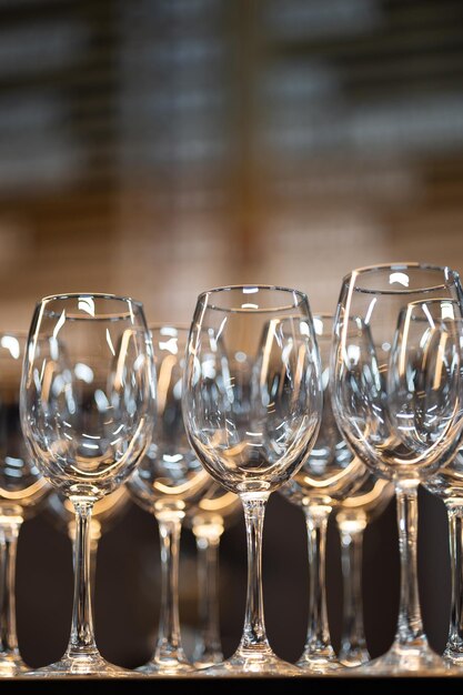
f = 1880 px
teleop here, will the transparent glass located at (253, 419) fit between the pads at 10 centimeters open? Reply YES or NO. YES
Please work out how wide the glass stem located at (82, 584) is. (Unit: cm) It measures about 0.9 centimeters.
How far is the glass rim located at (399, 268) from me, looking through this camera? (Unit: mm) Roughly 1054 millimeters from the viewpoint.
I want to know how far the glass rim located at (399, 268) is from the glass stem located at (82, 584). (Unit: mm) Somewhere around 250 millimeters.
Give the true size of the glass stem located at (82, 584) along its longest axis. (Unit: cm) 8.8 centimeters or so.
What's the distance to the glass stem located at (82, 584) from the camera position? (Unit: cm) Depth: 104.6 centimeters.
